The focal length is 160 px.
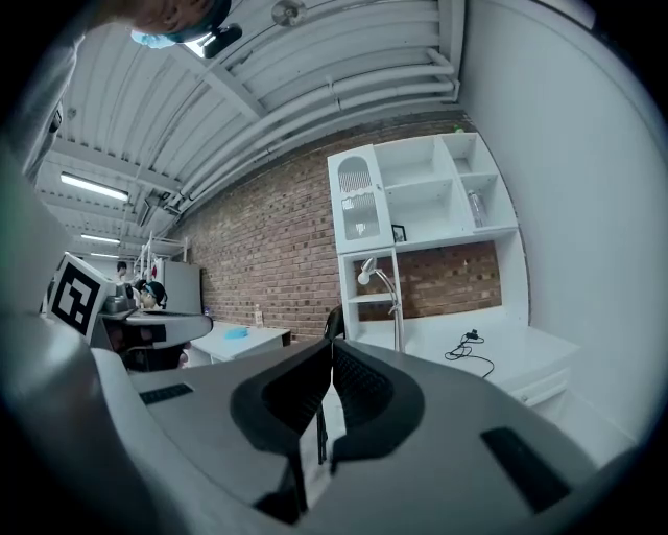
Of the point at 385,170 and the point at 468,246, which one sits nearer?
the point at 468,246

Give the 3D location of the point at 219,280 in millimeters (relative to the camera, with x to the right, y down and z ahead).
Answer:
(-1393, 185, 1639)

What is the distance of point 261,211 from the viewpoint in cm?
146.6

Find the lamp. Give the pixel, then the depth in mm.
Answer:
(365, 278), 643 mm

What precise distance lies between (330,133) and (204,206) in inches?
84.86

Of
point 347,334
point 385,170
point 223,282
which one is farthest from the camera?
point 223,282

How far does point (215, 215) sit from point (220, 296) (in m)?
1.09

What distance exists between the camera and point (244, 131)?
1084 mm

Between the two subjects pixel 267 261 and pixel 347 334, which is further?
pixel 267 261

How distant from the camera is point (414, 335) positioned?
85.7cm

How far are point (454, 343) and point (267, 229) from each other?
1715mm

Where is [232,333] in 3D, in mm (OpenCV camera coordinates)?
(-786, 522, 1016)

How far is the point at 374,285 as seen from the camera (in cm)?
105.2

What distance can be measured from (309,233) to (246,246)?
0.75 meters

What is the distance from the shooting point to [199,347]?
2.592 feet

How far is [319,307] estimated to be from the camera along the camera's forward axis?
1177mm

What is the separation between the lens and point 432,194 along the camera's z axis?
821 millimetres

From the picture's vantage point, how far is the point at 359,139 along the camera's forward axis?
116.1cm
